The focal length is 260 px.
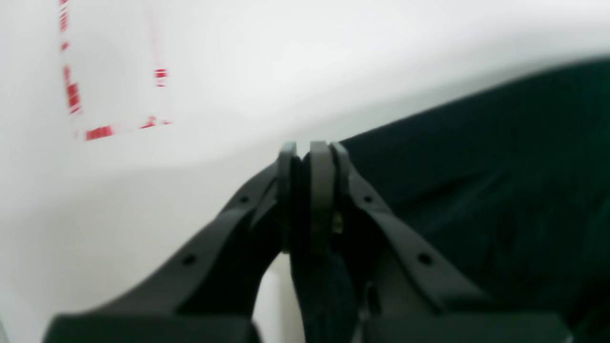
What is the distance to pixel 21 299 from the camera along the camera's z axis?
0.21 meters

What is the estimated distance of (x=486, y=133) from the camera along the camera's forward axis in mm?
163

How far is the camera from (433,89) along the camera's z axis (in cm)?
18.4

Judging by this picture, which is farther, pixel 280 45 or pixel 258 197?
pixel 280 45

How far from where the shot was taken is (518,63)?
0.18 metres

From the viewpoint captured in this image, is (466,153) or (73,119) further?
(73,119)

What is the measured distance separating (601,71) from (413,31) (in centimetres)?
12.7

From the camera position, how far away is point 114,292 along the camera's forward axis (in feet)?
0.67

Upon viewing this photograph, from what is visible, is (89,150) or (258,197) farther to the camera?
(89,150)

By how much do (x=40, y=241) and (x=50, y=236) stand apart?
11 mm

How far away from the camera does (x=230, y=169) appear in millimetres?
195

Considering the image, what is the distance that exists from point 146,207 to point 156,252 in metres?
0.04

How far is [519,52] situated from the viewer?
17.9cm

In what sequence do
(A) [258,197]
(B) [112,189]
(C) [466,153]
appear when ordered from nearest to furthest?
(A) [258,197] < (C) [466,153] < (B) [112,189]

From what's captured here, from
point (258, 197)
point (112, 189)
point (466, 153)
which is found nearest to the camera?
point (258, 197)

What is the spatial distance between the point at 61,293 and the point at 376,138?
0.28m

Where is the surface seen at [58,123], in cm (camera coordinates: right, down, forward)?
(-20.5, -4.1, 20.8)

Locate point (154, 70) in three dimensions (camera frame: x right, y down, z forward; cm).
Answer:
(-12.2, -8.1, 20.1)

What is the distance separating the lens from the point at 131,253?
0.20 metres

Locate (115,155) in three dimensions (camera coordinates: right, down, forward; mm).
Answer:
(-154, -15, 204)

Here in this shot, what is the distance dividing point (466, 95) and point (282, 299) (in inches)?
7.68

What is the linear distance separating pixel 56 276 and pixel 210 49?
8.86 inches

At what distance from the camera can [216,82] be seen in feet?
0.65
